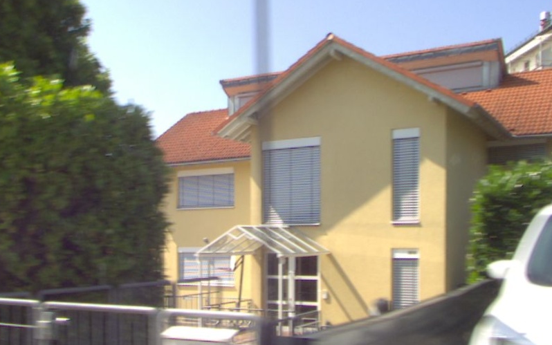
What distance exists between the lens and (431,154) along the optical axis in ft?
62.3

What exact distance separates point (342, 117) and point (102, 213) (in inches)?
577

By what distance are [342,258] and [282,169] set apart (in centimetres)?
323

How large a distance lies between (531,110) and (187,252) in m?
14.4

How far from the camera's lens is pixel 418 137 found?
19235mm

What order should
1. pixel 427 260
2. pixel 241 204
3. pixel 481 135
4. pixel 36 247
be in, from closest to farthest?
1. pixel 36 247
2. pixel 427 260
3. pixel 481 135
4. pixel 241 204

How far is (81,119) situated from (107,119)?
0.42 meters

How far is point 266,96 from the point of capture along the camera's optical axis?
11.4 ft

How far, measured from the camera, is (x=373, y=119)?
19.9 m

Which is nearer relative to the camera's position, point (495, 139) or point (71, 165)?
point (71, 165)

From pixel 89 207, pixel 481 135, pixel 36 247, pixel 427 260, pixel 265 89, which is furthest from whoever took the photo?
pixel 481 135

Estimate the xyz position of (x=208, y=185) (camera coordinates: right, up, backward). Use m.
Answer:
(-2.95, -0.54, -29.43)

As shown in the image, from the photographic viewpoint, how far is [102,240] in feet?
19.9

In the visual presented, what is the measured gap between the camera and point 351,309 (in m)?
19.6

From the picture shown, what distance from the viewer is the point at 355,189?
19.9 metres

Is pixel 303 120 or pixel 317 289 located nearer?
pixel 303 120

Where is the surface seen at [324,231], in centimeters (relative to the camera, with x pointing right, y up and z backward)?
(141, -169, -2017)

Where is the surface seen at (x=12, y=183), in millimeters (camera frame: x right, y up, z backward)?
(-2054, -75, -5155)

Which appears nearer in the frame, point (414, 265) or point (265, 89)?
point (265, 89)

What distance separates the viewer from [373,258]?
19.5m

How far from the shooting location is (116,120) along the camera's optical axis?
21.2 ft

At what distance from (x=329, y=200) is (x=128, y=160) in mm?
14123

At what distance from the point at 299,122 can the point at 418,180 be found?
3.90 meters
